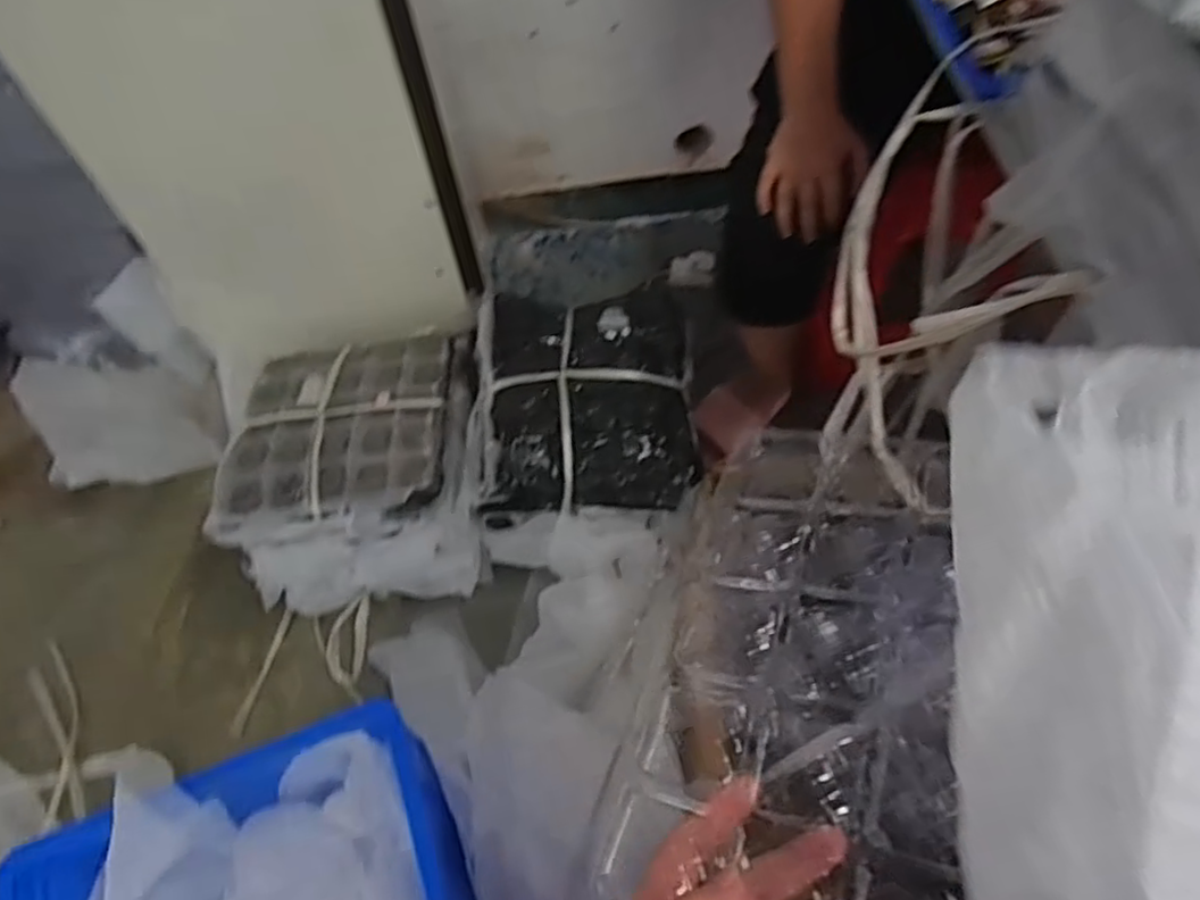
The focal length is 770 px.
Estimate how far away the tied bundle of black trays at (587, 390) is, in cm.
111.2
